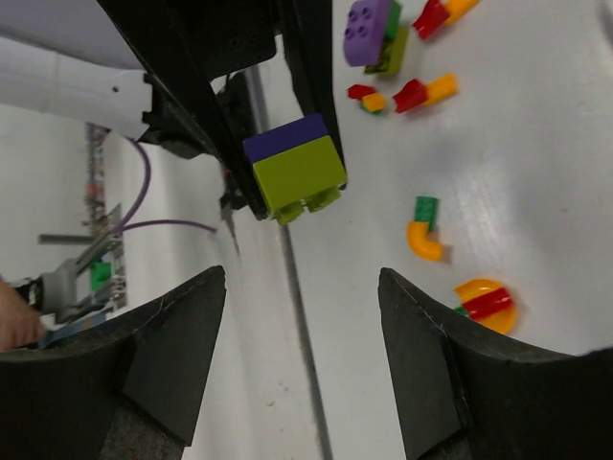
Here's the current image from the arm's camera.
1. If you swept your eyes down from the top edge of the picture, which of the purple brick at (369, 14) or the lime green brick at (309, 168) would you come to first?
the purple brick
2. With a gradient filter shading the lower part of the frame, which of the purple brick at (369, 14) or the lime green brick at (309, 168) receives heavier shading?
the lime green brick
